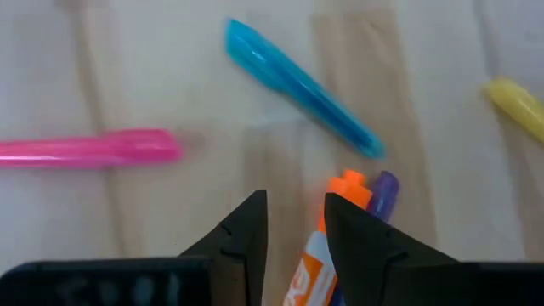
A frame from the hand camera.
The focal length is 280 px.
If x runs from the photo's left edge rightward, is the orange marker at (314,280)'s x minus the yellow marker at (511,97)'s x negative? Yes
If this camera image were flipped horizontally once, which side of the orange marker at (314,280) would the yellow marker at (511,97) be on: left or right? Left
